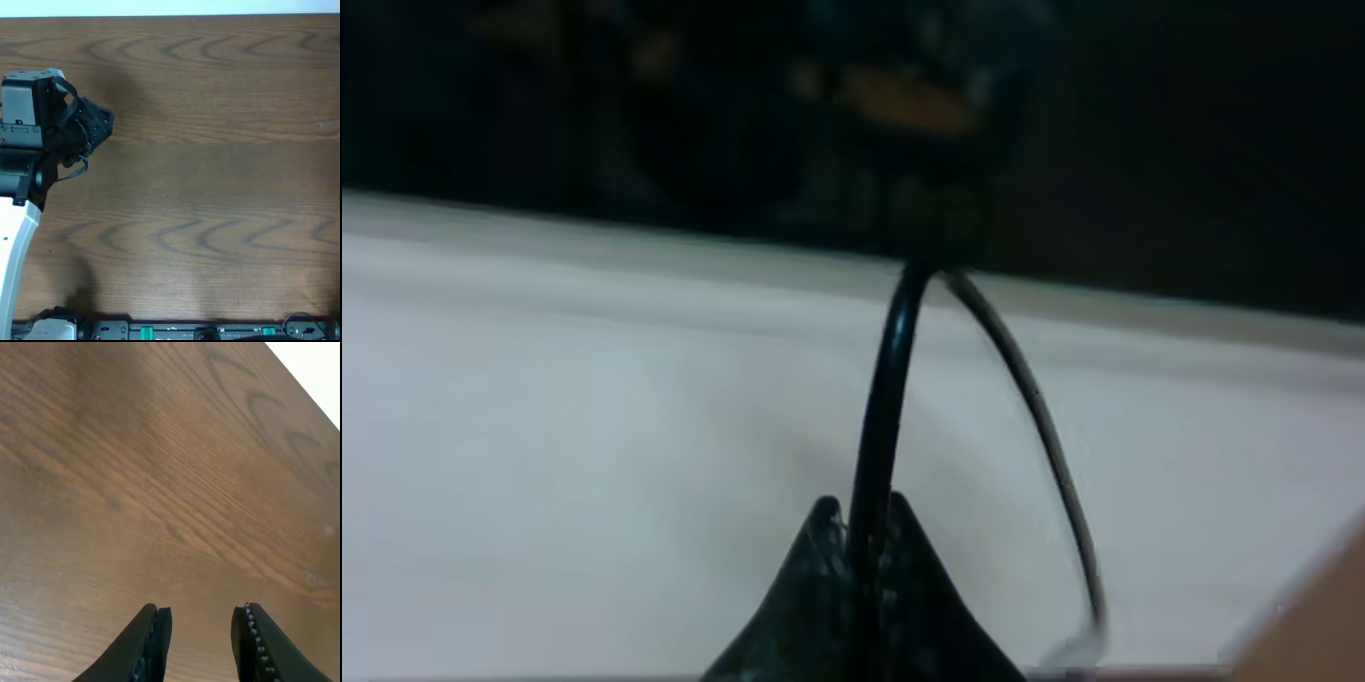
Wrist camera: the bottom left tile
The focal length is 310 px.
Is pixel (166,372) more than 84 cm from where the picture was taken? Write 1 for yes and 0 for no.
0
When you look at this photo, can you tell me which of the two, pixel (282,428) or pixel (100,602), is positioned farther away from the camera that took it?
pixel (282,428)
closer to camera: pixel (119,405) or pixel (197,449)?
pixel (119,405)
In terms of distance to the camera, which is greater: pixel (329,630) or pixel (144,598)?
pixel (329,630)
